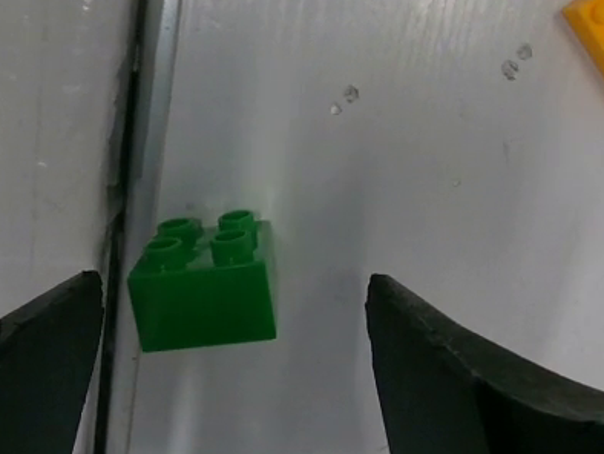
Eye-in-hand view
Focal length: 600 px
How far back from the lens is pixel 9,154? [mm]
The camera is 151 millimetres from pixel 9,154.
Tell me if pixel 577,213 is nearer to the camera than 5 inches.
no
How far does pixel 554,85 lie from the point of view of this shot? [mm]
It's 152 millimetres away.
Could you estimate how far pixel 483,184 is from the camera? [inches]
Maybe 6.3 inches.
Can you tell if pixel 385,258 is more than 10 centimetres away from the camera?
yes
